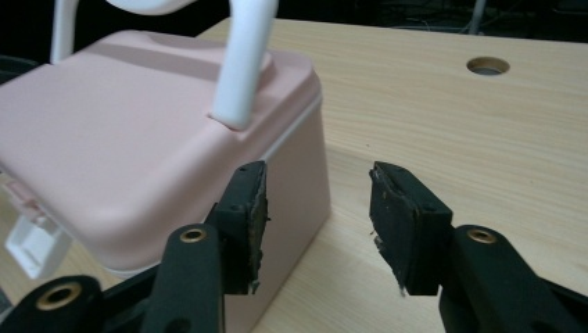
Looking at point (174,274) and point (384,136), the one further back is point (384,136).
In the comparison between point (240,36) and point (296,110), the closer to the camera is point (240,36).
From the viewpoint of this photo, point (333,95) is sixteen inches away.
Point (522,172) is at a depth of eleven inches.
